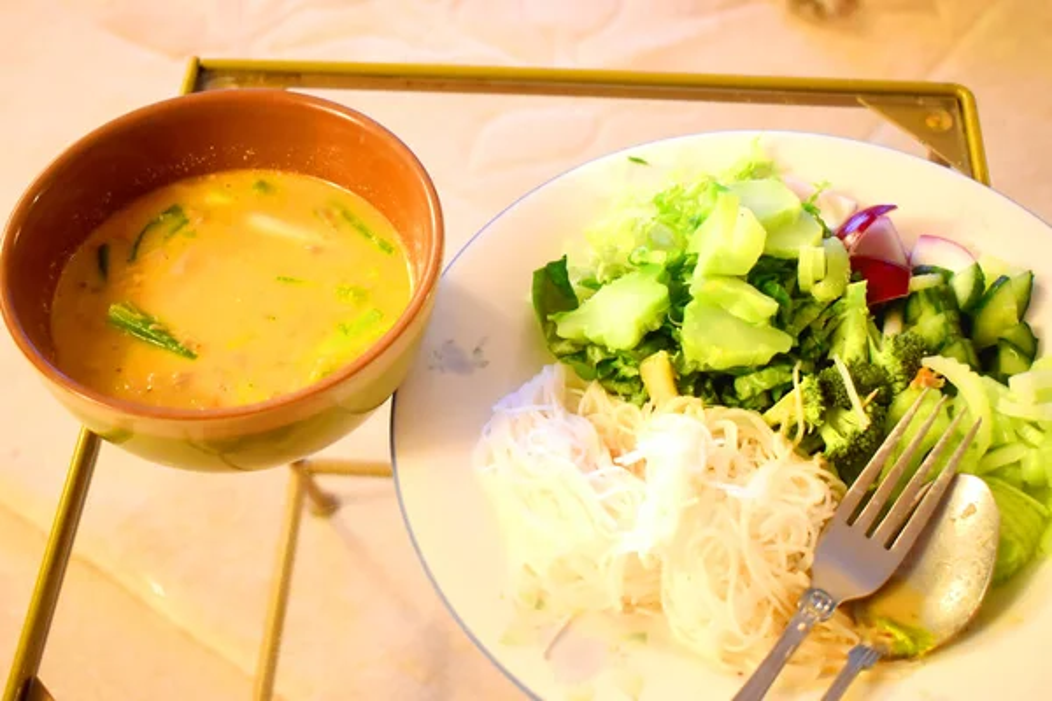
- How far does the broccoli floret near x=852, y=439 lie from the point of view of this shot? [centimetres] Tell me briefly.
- The broccoli floret near x=852, y=439 sits 47.2 centimetres from the camera.
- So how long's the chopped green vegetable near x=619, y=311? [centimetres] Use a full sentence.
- The physical length of the chopped green vegetable near x=619, y=311 comes to roughly 3.9 centimetres.
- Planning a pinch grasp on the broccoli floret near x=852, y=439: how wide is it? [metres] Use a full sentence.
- The true width of the broccoli floret near x=852, y=439 is 0.025 metres.
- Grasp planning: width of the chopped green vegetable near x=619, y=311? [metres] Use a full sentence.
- From the image, the width of the chopped green vegetable near x=619, y=311 is estimated at 0.023 metres.
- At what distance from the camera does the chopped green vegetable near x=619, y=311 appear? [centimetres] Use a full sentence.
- Looking through the camera, the chopped green vegetable near x=619, y=311 is about 48.7 centimetres away.
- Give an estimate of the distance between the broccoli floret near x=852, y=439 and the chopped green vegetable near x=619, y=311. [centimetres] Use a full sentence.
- The direct distance between the broccoli floret near x=852, y=439 and the chopped green vegetable near x=619, y=311 works out to 8.7 centimetres.
